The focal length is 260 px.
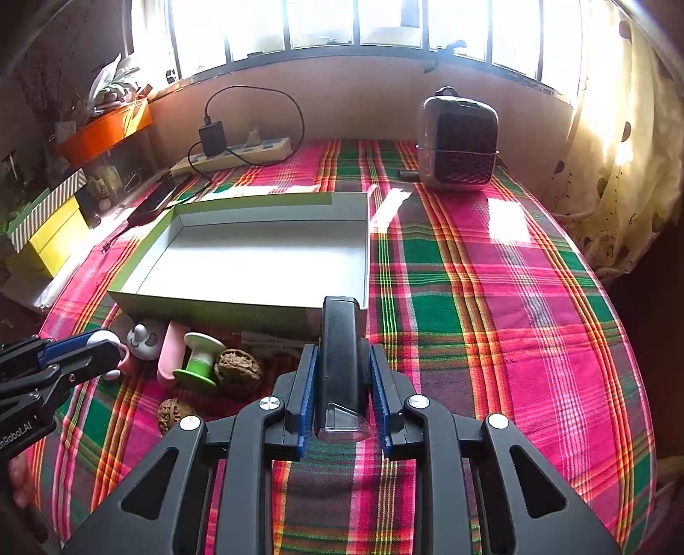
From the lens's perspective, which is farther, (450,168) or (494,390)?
(450,168)

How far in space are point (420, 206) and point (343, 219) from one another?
10.2 centimetres

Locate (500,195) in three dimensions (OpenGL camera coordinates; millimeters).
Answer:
(247, 141, -334)

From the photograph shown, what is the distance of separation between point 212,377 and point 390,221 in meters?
0.23

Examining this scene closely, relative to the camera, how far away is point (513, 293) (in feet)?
0.67

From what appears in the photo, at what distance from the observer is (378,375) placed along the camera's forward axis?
0.320 feet

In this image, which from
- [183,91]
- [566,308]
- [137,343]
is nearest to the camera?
[137,343]

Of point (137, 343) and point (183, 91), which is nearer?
point (137, 343)

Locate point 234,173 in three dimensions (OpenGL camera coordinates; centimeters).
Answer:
(-18.8, 20.3, -41.2)

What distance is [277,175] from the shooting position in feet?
1.26

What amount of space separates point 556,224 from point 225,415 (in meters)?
0.46

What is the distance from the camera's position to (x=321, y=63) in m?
0.39

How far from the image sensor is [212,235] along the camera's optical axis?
0.910 feet

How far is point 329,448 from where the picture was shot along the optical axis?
0.13 metres

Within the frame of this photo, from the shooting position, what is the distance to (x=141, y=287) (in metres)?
0.23

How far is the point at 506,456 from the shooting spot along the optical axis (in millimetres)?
50

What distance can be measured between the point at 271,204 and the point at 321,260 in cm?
9.3
